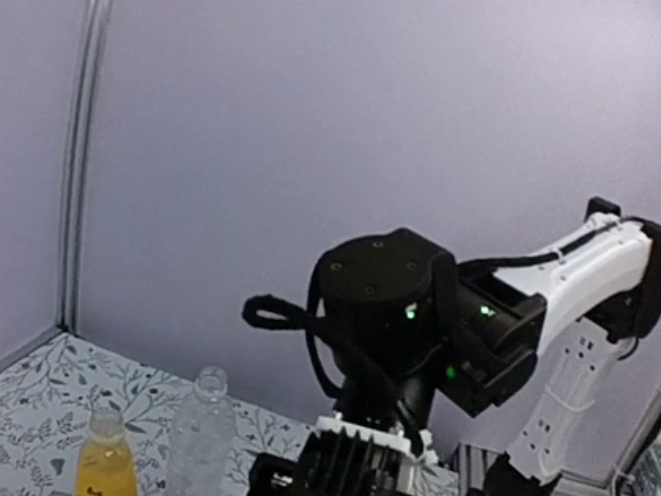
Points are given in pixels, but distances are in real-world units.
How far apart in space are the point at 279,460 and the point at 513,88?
0.604 metres

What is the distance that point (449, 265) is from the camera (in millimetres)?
272

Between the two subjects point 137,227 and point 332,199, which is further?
point 137,227

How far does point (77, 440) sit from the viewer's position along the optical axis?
618mm

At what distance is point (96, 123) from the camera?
0.810 meters

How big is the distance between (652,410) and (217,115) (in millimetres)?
818

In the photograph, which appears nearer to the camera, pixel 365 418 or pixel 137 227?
pixel 365 418

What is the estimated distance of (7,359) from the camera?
2.391 feet

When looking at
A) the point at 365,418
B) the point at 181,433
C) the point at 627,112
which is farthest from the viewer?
the point at 627,112

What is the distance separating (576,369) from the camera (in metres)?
0.511

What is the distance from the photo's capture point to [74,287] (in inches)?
35.10

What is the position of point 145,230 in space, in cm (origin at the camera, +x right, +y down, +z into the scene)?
(-30.0, -3.0, 83.8)

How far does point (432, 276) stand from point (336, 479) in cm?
12.2

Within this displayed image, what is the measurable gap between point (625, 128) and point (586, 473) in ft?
1.823

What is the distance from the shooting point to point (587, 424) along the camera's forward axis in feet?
2.533

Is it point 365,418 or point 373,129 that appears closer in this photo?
point 365,418

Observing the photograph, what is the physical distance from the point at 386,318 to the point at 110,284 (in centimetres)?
74.9

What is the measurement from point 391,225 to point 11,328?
0.622 metres

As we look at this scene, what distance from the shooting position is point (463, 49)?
2.223 feet

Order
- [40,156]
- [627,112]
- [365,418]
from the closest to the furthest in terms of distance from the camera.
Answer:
[365,418] < [627,112] < [40,156]

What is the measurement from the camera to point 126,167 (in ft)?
2.686

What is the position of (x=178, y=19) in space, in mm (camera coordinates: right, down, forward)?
(-222, -349, 742)

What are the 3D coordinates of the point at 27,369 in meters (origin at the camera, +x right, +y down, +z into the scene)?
(-0.466, 0.184, 0.722)
